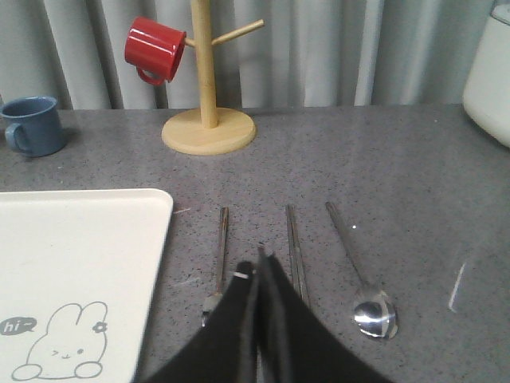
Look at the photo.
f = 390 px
Starting from the white plate at pixel <80, 251>, which way in the image do you go to reach the spoon at pixel <374, 309>: up or down?
down

Should the robot move its gripper left or right to line up with the white plate at pixel <80, 251>?
left

hey, is the gripper to the right of the spoon at pixel <374, 309> right now?
nope

